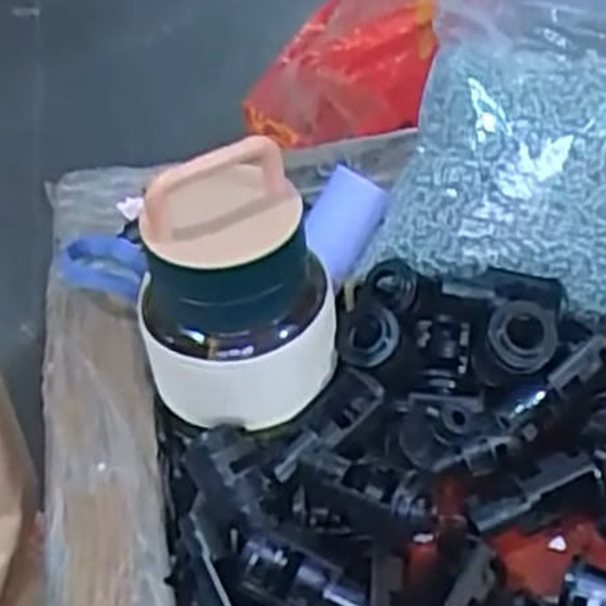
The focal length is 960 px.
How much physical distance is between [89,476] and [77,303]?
10.3 cm

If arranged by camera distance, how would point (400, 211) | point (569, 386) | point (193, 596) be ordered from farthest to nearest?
1. point (400, 211)
2. point (569, 386)
3. point (193, 596)

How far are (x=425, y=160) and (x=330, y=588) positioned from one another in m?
0.19

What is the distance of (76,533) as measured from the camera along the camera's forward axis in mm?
376

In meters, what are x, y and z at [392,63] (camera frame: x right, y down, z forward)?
(0.077, -0.208, 0.813)

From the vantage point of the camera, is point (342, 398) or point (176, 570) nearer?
point (176, 570)

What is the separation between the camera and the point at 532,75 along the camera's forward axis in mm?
410

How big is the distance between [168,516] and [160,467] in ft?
0.09

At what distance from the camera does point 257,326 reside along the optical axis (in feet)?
1.20

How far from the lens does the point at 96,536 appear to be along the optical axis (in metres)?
0.37

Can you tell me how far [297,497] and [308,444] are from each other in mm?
20

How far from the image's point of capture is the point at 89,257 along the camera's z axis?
1.581 feet

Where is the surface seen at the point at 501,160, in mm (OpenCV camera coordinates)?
(85, -61, 400)

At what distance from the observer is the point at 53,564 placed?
369 millimetres

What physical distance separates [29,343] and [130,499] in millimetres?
1232

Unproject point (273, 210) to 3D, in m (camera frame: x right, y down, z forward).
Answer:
(-0.011, -0.034, 0.356)

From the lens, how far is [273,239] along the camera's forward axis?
1.121 feet

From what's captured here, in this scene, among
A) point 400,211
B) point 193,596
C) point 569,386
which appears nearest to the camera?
point 193,596

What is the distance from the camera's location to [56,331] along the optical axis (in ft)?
1.50

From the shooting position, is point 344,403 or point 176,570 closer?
point 176,570

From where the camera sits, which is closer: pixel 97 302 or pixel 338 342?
pixel 338 342

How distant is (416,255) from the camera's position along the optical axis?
42.4cm

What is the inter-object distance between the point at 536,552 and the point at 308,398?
0.347ft
